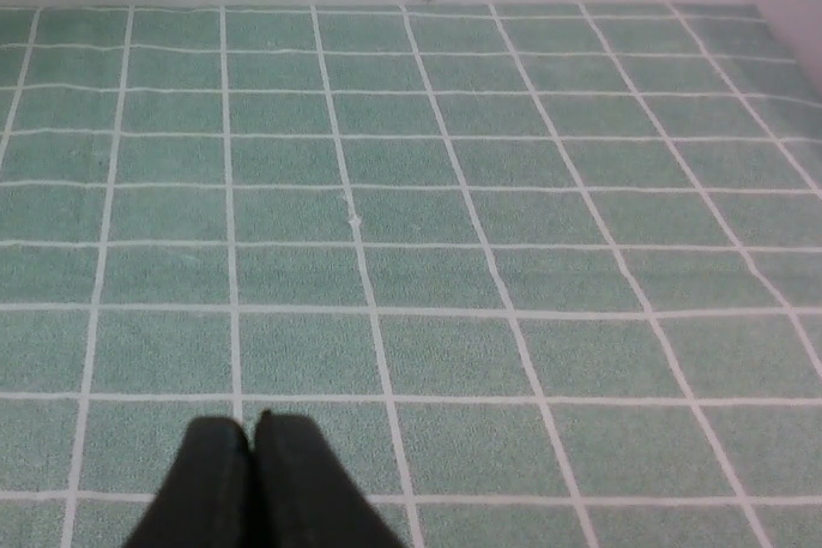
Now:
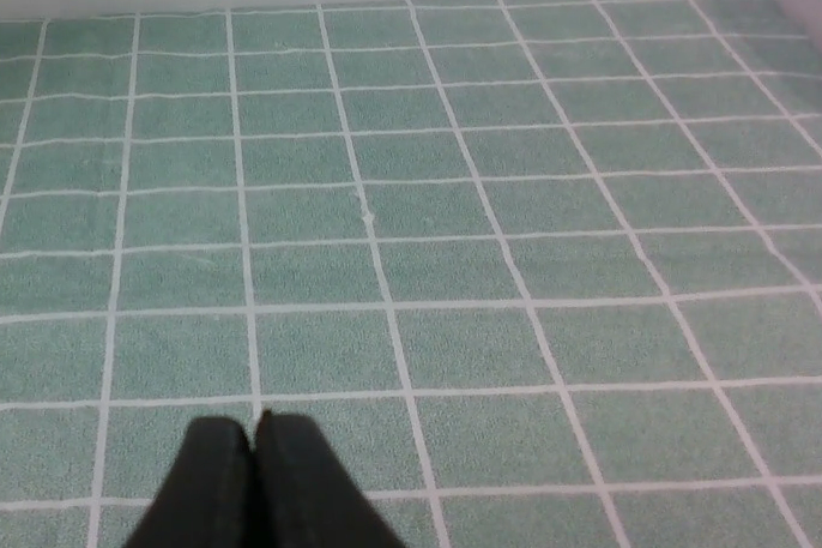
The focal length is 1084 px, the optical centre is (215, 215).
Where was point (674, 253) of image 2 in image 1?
[656, 270]
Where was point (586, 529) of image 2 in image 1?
[561, 541]
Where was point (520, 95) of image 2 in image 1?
[510, 106]
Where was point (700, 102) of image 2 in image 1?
[688, 121]
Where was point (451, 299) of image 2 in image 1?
[434, 306]
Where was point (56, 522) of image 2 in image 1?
[32, 513]
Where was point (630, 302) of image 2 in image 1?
[612, 317]
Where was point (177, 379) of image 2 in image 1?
[158, 375]
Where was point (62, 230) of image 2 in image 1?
[48, 221]
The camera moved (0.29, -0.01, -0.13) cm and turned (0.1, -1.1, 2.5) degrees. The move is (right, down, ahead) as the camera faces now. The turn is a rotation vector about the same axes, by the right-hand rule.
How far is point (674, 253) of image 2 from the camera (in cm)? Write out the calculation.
In image 1: (656, 270)
Lens distortion: small
Corrected for the turn = (656, 270) rotated by (-0.1, 1.1, -2.5) degrees = (683, 252)
Parallax in x = 683 − 674 = 9 px, too small to triangulate
Depth ≈ 41.1 cm
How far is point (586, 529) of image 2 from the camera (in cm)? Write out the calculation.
In image 1: (561, 541)
Lens distortion: small
Corrected for the turn = (561, 541) rotated by (-0.1, 1.1, -2.5) degrees = (598, 529)
Parallax in x = 598 − 586 = 12 px
Pixels from centre = 598 − 215 = 383 px
Depth = (focal length × move right − pixels from centre × move ahead) ÷ parallax = (1084 × 0.29 − 383 × (-0.13)) ÷ 12 = (314.36 − (-49.79)) ÷ 12 = 364.15 ÷ 12 = 30.3 cm
